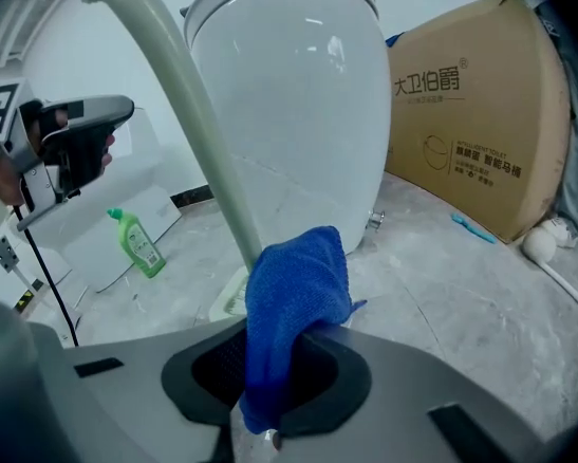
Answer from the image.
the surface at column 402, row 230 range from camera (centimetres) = 38
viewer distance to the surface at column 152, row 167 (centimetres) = 56
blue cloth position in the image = column 292, row 301
